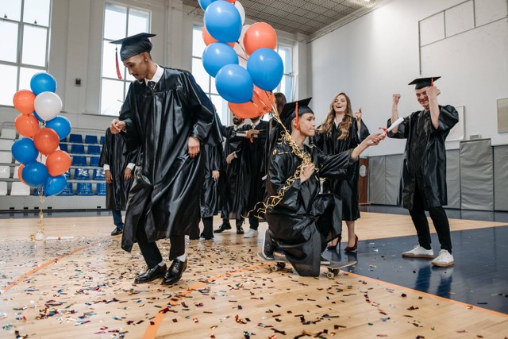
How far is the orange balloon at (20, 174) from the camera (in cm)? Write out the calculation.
Edge pixels: (21, 164), (24, 184)
Real size ≈ 26.7 cm
Size in the image = √((24 - 21)² + (184 - 164)²) = 20 px
Focal length ≈ 360 px
Distance from the camera = focal length × real size / size in the image = 360 × 26.7 / 20 = 480.6 cm
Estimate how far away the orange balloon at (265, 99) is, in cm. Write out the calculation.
Edge pixels: (254, 85), (271, 112)
Real size ≈ 34.8 cm
Size in the image = √((271 - 254)² + (112 - 85)²) = 32 px
Distance from the camera = focal length × real size / size in the image = 360 × 34.8 / 32 = 391.5 cm
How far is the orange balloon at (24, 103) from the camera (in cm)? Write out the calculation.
Edge pixels: (24, 89), (24, 114)
Real size ≈ 33.2 cm
Size in the image = 114 - 89 = 25 px
Distance from the camera = focal length × real size / size in the image = 360 × 33.2 / 25 = 478.1 cm
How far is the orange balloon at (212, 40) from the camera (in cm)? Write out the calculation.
Edge pixels: (202, 31), (234, 47)
Real size ≈ 44.2 cm
Size in the image = √((234 - 202)² + (47 - 31)²) = 36 px
Distance from the camera = focal length × real size / size in the image = 360 × 44.2 / 36 = 442.0 cm
